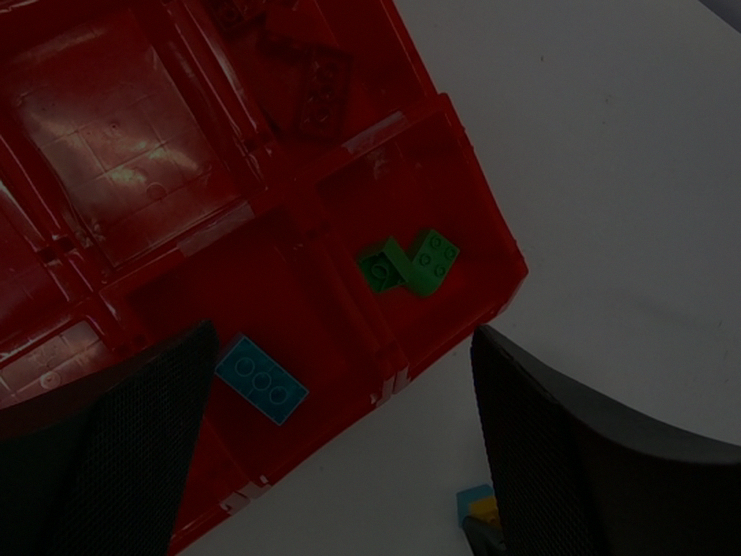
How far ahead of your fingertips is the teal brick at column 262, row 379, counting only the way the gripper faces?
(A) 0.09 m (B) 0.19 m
A
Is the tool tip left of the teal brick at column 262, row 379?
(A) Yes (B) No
B
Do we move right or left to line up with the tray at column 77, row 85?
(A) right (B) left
B
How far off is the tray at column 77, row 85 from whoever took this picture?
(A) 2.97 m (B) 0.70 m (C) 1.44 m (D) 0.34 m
D
